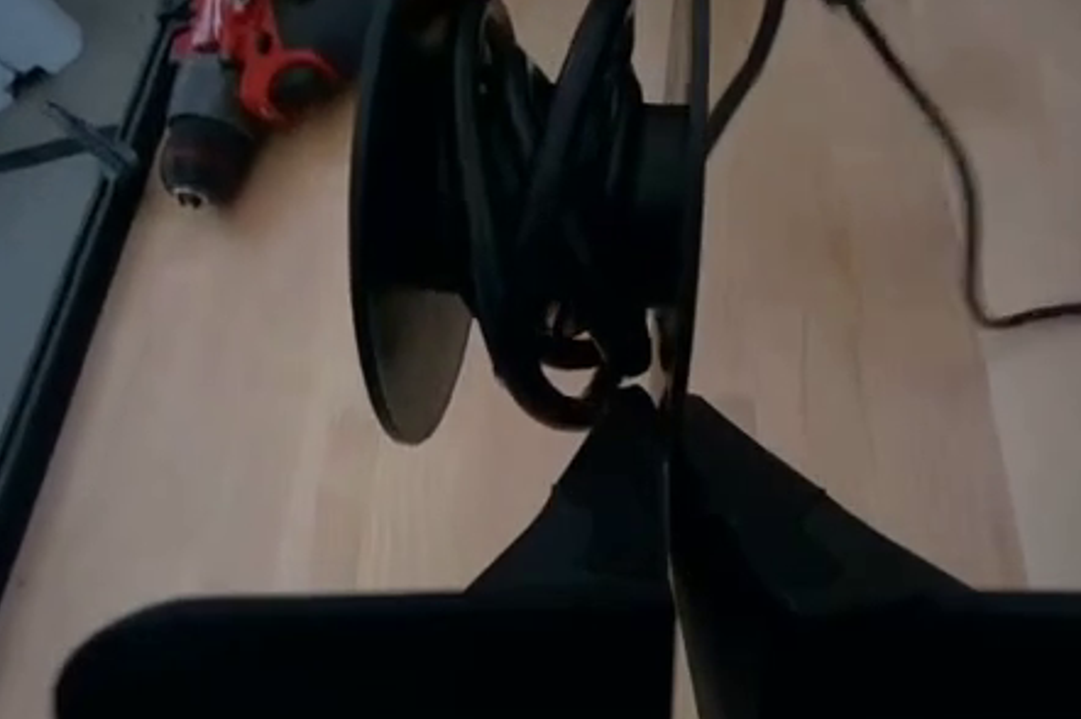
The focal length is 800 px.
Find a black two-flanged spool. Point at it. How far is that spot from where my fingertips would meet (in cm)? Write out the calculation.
Where the fingertips would meet: at (670, 433), depth ~ 11.0 cm
Black two-flanged spool: at (529, 177), depth ~ 10.6 cm
Forward = object depth - fingertip depth = 10.6 - 11.0 = -0.4 cm
Right of the fingertips ~ -1.9 cm
Down from the fingertips ~ -3.5 cm
Distance = sqrt(forward**2 + right**2 + down**2) = sqrt((-0.4)**2 + (-1.9)**2 + (-3.5)**2) = 4.0 cm
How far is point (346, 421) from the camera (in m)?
0.379
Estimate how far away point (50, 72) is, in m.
2.148
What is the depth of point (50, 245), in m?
1.808
